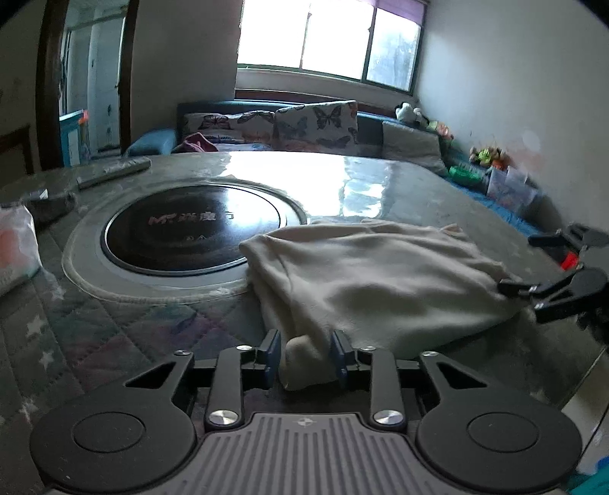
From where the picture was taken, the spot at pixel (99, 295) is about 7.5 in away.
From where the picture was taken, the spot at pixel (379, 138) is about 79.9 in away.
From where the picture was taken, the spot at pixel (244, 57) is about 78.8 in away.
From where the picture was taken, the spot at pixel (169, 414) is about 2.3 in away.
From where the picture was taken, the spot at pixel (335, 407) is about 5.9 in away.
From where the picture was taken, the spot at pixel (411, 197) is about 19.0 in away.
